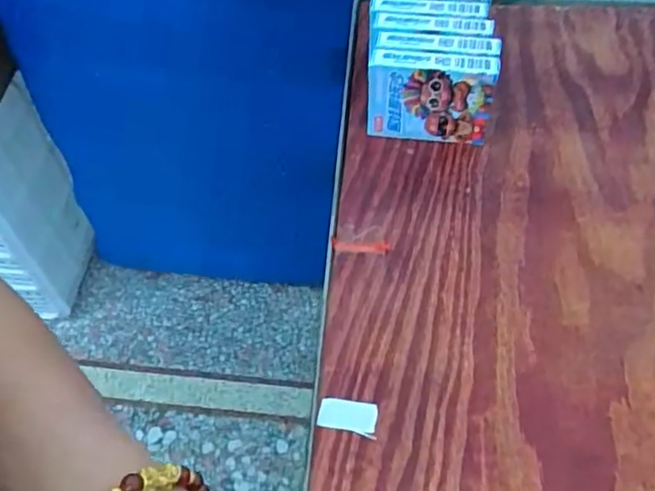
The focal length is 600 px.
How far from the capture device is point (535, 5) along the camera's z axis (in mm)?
589

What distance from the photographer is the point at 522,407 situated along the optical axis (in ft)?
1.109

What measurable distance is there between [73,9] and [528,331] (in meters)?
0.695

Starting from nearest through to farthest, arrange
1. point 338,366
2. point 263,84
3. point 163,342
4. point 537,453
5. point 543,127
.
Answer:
point 537,453, point 338,366, point 543,127, point 263,84, point 163,342

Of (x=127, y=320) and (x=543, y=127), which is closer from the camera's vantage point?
(x=543, y=127)

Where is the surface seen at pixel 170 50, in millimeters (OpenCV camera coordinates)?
(-216, -268, 824)

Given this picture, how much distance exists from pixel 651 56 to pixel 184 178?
2.455ft

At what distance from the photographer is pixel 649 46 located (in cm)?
53.7

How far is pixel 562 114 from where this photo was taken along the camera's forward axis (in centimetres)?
49.0

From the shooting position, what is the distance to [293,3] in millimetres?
748

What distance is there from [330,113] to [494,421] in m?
0.672

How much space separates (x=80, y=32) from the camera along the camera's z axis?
80.3 centimetres

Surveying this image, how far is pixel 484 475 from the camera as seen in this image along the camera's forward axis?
0.315 metres

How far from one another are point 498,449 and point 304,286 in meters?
0.866

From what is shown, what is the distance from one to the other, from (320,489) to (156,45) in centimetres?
67.9

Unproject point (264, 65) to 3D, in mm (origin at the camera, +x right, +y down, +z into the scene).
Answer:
(-89, -257, 851)

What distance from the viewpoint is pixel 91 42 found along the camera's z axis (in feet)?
2.672

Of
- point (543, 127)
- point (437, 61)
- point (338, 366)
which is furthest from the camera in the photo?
point (543, 127)

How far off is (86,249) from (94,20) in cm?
56.0

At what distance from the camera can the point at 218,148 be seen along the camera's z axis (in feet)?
3.263

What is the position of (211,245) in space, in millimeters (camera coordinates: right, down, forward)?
(-222, 1, 1150)

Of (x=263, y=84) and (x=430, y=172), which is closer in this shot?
(x=430, y=172)
